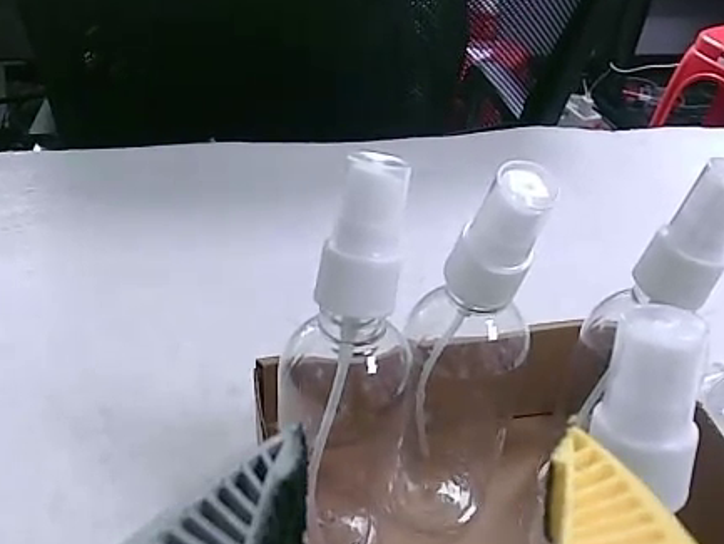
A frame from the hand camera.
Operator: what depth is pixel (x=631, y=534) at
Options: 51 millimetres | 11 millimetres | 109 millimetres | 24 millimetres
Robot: 109 millimetres
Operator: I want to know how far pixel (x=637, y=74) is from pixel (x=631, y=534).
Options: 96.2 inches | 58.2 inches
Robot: 96.2 inches
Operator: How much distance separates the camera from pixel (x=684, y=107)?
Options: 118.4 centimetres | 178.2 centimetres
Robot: 178.2 centimetres
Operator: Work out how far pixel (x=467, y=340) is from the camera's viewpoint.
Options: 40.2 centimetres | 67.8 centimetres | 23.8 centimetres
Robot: 23.8 centimetres
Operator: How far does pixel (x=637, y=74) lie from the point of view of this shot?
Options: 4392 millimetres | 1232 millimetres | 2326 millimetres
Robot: 2326 millimetres
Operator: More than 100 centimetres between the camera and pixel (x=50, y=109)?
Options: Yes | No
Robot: No
